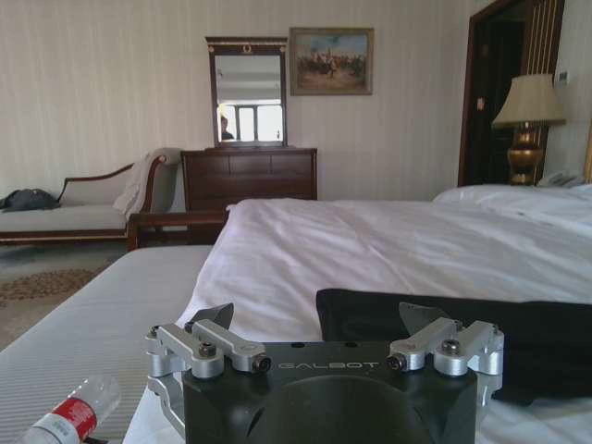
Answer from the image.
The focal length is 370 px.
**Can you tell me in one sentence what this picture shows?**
A robot gripper is held over a bed with white sheets in a bedroom with dark wooden furniture.

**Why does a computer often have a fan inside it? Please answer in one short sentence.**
The fan moves air to keep the parts from overheating.

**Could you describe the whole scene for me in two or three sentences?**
This looks like a hotel-style bedroom seen from behind a dark gripper with silver metal joints. A bed with white covers fills much of the view, with a black item lying on it and a plastic bottle near the lower left. Along the pale wall are a wooden dresser, a mirror, a framed painting and a chaise-style couch, and a lamp stands on the right.

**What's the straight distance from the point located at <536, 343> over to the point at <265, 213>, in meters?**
Roughly 1.09 m.

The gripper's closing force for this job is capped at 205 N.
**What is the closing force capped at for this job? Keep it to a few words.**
205 N

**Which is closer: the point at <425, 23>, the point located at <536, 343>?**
The point located at <536, 343>.

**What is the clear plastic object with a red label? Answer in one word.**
Bottle

